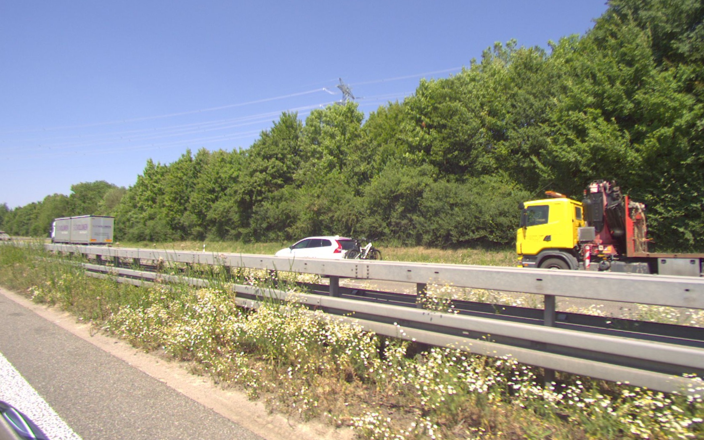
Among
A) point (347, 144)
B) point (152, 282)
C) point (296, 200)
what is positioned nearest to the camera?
point (152, 282)

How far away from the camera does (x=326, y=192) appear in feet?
123

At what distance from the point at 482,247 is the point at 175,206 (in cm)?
4508

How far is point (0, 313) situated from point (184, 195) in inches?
2126

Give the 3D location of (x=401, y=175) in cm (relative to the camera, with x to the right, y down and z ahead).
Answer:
(400, -345, 3343)

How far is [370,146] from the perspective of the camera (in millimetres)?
41051

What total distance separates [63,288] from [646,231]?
607 inches

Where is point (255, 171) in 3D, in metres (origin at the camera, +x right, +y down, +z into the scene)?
(-10.44, -5.07, 45.86)

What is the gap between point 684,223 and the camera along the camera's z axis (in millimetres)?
12214

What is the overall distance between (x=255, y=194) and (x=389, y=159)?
15.4m

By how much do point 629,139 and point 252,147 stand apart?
137 ft

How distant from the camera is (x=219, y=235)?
2058 inches

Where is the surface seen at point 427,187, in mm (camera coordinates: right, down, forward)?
(5577, -2298, 30667)

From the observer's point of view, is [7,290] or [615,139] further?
[615,139]

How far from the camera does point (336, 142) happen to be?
44873mm

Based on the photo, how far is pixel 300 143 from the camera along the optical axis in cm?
5112

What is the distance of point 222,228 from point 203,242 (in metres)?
4.99

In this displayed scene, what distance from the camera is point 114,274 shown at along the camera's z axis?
975 cm

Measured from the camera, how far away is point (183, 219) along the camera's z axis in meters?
57.7

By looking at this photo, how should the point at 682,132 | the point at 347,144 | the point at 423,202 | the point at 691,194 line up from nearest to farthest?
the point at 691,194
the point at 682,132
the point at 423,202
the point at 347,144

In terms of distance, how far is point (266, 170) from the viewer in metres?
45.3

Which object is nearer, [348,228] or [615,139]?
[615,139]
